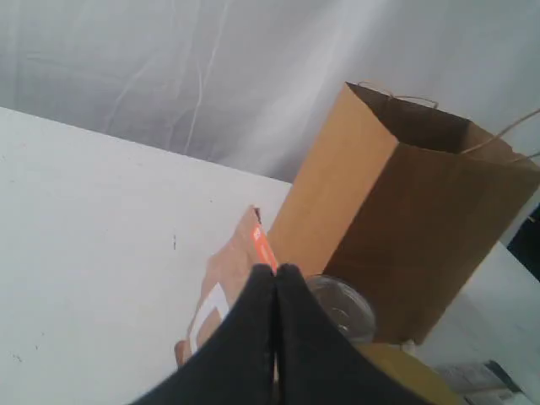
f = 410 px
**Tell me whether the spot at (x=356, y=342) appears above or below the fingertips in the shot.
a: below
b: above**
a

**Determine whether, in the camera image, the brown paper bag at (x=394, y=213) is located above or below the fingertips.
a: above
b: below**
a

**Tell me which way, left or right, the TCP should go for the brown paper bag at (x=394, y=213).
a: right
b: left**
a

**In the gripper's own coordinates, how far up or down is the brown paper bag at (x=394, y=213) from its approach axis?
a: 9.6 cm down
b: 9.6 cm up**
a

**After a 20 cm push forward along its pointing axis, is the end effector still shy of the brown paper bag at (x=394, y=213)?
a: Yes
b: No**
a

